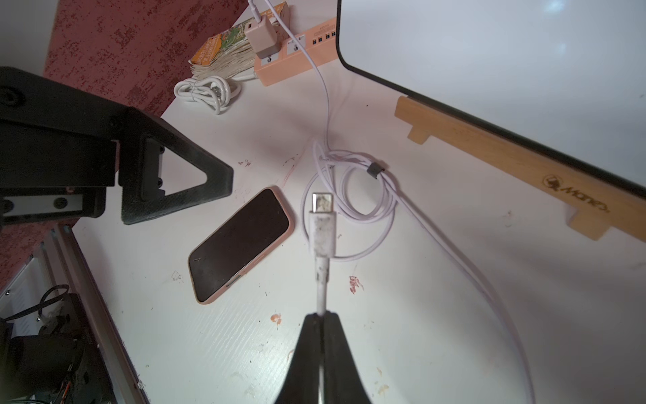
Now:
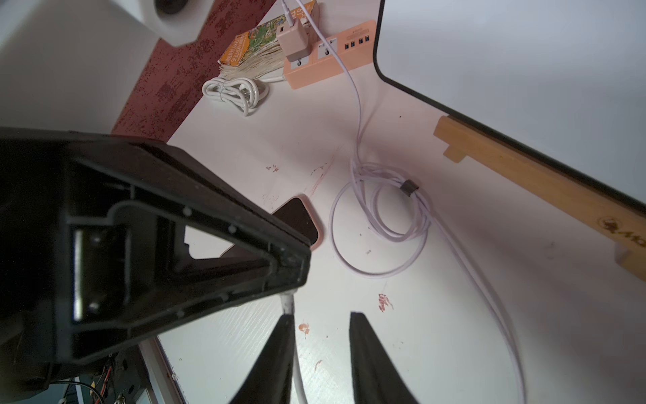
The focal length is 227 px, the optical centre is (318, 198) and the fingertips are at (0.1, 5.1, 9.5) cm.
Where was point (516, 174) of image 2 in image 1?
[469, 144]
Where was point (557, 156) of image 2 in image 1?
[503, 125]
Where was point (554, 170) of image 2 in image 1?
[502, 137]
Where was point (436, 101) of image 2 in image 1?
[395, 83]
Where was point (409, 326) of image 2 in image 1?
[379, 305]
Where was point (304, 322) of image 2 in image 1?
[276, 312]
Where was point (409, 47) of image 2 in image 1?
[366, 33]
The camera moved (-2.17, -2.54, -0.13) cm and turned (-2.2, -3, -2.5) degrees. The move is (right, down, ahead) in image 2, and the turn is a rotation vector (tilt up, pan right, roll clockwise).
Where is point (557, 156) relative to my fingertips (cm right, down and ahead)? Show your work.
In image 1: (503, 125)
Lens distortion: small
With the camera's turn undone = (503, 125) rotated by (2.2, 3, 2.5) degrees = (530, 121)
Parallax in y = 121 - 156 = -35 px
Pixels from centre = 121 - 198 = -77 px
Depth = (focal length * move down - pixels from centre * move ahead) / parallax = (227 * (-2.54) - (-77) * (-0.13)) / (-35) = (-576.58 - 10.01) / (-35) = -586.59 / (-35) = 16.8 cm
Right of the camera ~ 17.7 cm
Down from the camera ~ -2.9 cm
Offset = (right, down, depth) - fingertips = (17.7, -2.9, 16.8) - (0.1, 5.1, 9.5) = (17.6, -8.0, 7.3) cm
Between the fingers? no
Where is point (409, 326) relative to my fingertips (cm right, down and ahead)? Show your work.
In image 1: (379, 305)
Lens distortion: small
With the camera's turn undone = (379, 305) rotated by (2.2, 3, 2.5) degrees = (386, 299)
Parallax in y = 299 - 326 = -27 px
Pixels from centre = 299 - 198 = 101 px
Depth = (focal length * move down - pixels from centre * move ahead) / parallax = (227 * (-2.54) - 101 * (-0.13)) / (-27) = (-576.58 - (-13.13)) / (-27) = -563.45 / (-27) = 20.9 cm
Right of the camera ~ 8.4 cm
Down from the camera ~ 11.1 cm
Offset = (right, down, depth) - fingertips = (8.4, 11.1, 20.9) - (0.1, 5.1, 9.5) = (8.3, 6.0, 11.4) cm
Between the fingers? no
